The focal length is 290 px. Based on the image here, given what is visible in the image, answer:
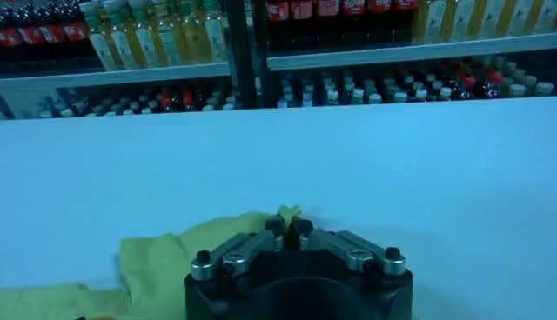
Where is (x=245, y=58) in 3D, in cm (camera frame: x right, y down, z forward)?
(-9.9, -29.3, 78.8)

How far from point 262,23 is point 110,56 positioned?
476 mm

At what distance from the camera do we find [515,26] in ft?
2.577

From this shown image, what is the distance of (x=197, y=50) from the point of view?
2.762 feet

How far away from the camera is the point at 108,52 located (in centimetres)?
86.4

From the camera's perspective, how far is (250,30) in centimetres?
76.3

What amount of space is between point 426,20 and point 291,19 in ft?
1.225

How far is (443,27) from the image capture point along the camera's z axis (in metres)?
0.805

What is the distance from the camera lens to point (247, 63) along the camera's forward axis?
79.6cm

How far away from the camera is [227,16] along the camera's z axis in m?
0.736

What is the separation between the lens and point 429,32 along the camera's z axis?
800 millimetres

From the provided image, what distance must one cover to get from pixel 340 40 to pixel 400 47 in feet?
0.555

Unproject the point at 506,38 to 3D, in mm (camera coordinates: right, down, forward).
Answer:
(608, -345, 774)

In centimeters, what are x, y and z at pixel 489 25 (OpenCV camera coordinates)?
(57.4, -38.7, 78.9)

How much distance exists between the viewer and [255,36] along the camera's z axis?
31.24 inches
